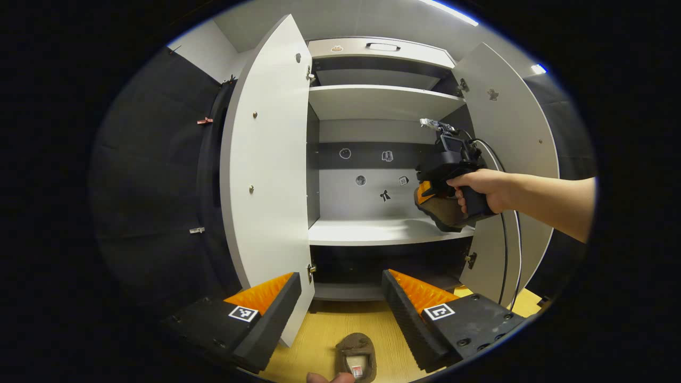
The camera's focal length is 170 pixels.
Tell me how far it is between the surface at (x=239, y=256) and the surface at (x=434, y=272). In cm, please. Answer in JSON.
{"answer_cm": 58.4}

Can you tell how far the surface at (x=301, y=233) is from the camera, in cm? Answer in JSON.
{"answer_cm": 34.8}

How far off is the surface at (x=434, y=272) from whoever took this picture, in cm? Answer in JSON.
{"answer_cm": 46.1}

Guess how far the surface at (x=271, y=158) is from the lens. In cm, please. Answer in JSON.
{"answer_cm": 22.0}

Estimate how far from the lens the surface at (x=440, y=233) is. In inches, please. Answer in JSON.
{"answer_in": 15.1}

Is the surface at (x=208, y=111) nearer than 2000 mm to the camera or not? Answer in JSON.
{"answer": true}

